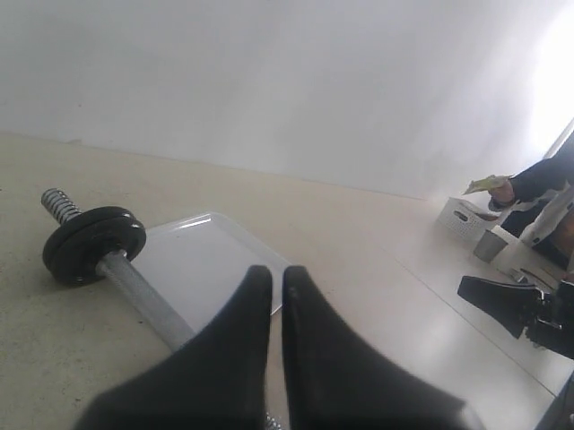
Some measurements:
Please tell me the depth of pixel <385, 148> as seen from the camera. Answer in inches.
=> 53.8
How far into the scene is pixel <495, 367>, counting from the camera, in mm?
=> 729
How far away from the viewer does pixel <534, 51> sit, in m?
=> 1.627
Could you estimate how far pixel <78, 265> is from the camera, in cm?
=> 42.3
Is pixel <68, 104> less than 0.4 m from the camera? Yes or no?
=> no
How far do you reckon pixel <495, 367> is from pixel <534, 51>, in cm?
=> 133.3
